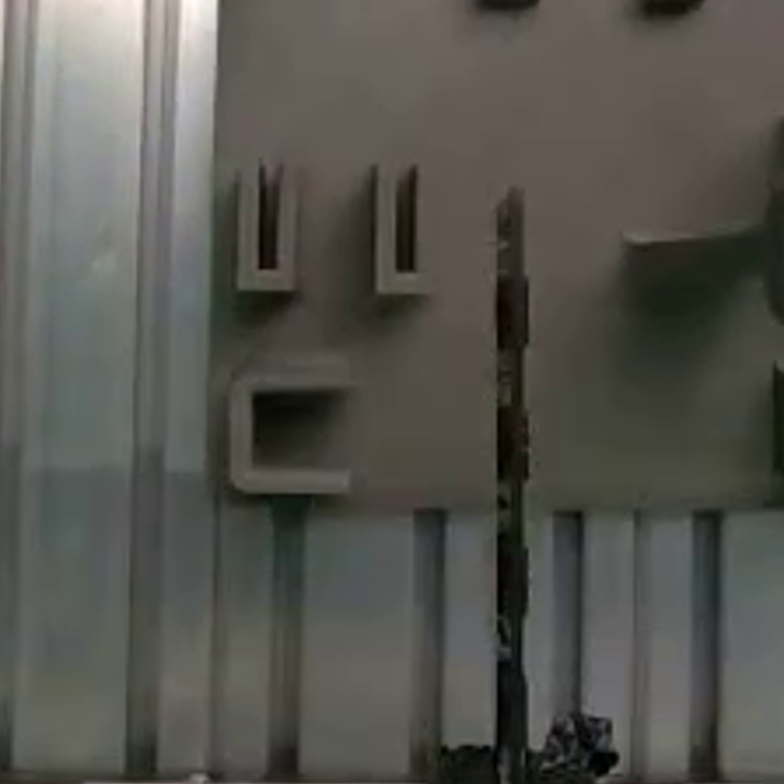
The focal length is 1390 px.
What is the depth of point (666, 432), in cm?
39.0
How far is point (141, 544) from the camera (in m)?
0.385
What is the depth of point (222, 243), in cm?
38.6
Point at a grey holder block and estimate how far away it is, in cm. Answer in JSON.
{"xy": [281, 407], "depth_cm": 37.6}
